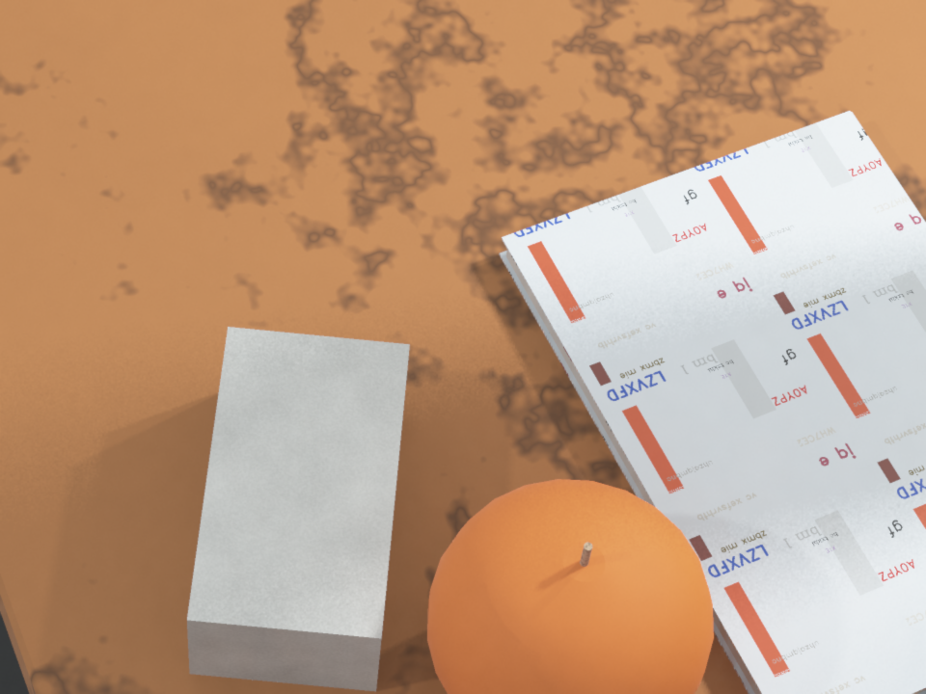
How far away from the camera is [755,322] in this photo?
0.856 metres

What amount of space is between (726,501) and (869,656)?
0.066m

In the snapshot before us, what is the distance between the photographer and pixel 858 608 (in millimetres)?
804

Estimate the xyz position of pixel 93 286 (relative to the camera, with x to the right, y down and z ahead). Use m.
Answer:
(-0.121, -0.020, 0.858)

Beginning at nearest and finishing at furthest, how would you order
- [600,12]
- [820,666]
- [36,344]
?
[820,666] < [36,344] < [600,12]

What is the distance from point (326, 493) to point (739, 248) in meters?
0.178

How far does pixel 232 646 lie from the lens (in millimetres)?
770

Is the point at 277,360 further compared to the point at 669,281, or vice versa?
the point at 669,281

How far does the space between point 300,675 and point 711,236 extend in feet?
0.684

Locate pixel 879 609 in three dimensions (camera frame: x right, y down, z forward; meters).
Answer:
(0.128, 0.081, 0.805)

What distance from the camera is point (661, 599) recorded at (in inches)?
28.88

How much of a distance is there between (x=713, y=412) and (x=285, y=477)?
0.476 feet

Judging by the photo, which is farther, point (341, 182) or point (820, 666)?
point (341, 182)

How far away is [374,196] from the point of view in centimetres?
88.4

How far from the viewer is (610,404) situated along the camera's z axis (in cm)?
83.6

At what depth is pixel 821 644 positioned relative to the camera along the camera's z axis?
79.7cm

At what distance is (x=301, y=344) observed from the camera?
0.808 m
